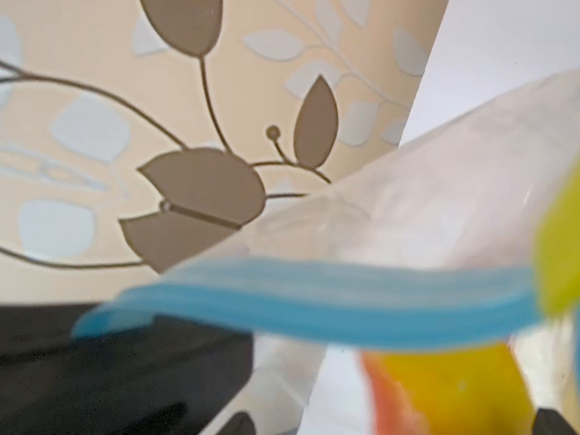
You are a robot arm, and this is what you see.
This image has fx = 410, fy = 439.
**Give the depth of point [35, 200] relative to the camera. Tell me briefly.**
Point [35, 200] is at a depth of 475 mm.

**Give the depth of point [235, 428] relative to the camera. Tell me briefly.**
Point [235, 428] is at a depth of 90 mm.

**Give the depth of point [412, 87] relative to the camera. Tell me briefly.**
Point [412, 87] is at a depth of 559 mm.

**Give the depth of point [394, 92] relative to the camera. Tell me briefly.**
Point [394, 92] is at a depth of 553 mm.

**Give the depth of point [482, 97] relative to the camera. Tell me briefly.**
Point [482, 97] is at a depth of 363 mm.

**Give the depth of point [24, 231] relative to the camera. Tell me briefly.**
Point [24, 231] is at a depth of 479 mm.

